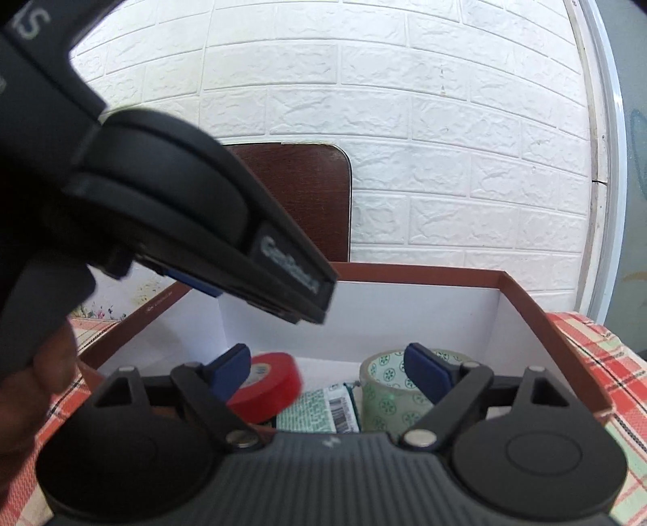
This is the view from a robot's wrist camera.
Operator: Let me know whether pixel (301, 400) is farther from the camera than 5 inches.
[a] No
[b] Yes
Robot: b
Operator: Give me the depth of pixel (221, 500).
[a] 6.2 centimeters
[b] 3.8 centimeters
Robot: b
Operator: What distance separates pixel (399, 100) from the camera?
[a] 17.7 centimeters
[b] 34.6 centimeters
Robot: b
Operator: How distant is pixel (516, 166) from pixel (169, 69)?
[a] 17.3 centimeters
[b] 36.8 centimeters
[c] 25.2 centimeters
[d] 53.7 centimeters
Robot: d
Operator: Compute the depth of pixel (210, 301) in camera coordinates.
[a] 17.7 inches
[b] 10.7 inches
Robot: b
